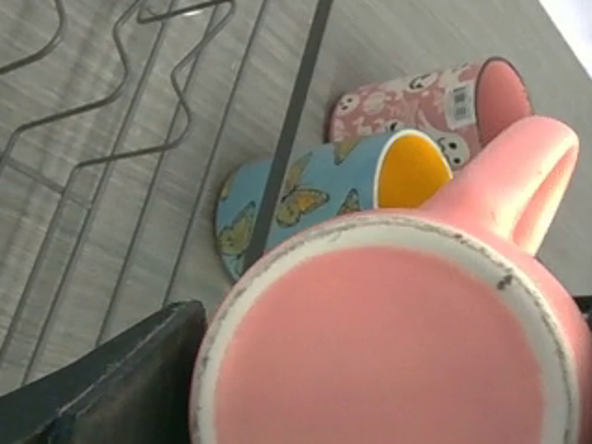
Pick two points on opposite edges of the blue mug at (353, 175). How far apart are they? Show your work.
Physical size ≈ 13.2 cm
Edge pixels: (216, 229), (437, 144)
Size in pixels = √((437 − 216)² + (229 − 144)²) = 237 px
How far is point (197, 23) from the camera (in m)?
0.455
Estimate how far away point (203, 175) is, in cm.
44.9
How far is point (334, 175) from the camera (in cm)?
40.9
